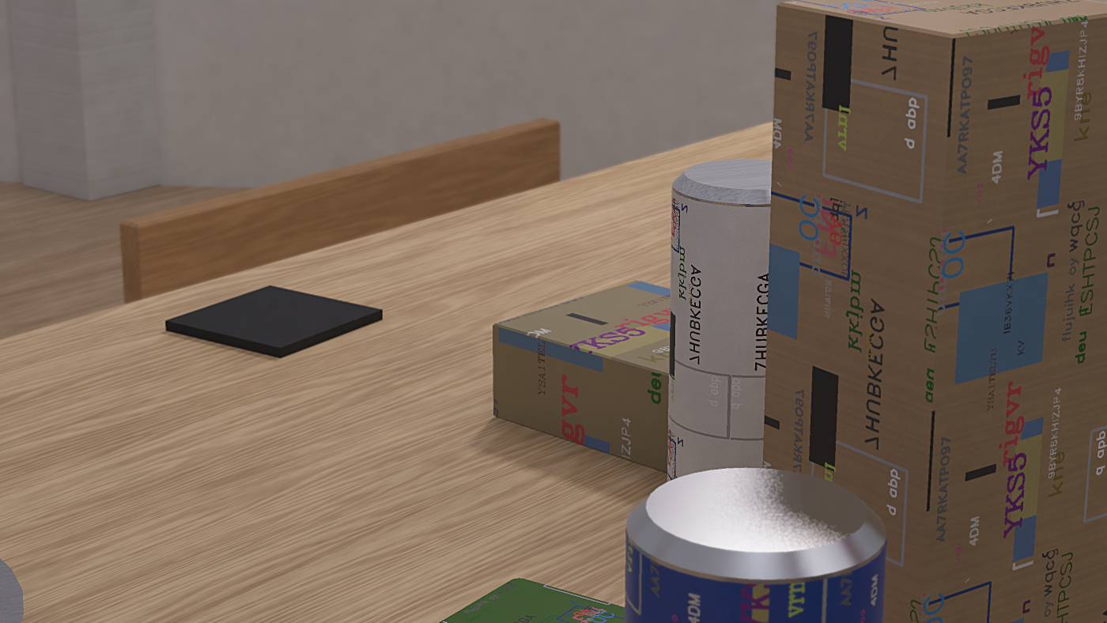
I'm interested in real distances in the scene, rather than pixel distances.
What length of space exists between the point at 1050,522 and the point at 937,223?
0.320ft

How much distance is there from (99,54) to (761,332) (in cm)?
343.5

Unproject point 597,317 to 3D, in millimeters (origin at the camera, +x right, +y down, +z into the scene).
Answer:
(18, 2, 872)

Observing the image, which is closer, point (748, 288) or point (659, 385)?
point (748, 288)

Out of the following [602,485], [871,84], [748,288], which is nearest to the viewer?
[871,84]

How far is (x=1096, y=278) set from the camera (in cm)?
53.0

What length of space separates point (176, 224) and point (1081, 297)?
2316 mm

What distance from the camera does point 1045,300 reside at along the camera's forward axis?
52.0 centimetres

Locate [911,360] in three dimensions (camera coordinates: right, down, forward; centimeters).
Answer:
(8.6, 1.2, 50.8)

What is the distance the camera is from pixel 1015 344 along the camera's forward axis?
1.698 feet

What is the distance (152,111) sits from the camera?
13.445 ft

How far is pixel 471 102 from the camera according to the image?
403.9 centimetres

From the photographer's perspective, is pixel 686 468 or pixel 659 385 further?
pixel 659 385

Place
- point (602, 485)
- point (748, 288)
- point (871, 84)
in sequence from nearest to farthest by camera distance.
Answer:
point (871, 84), point (748, 288), point (602, 485)

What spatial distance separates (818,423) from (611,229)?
2.077ft

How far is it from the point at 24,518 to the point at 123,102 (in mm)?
3362

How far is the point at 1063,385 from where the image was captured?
532mm

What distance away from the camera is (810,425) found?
1.783ft

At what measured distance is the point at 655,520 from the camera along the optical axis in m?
0.423

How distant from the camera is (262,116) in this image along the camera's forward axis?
4.092 m

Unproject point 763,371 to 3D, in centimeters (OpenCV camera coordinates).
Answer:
(7.0, 2.0, 70.6)

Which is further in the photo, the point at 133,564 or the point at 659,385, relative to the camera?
the point at 659,385

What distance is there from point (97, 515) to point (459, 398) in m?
0.182
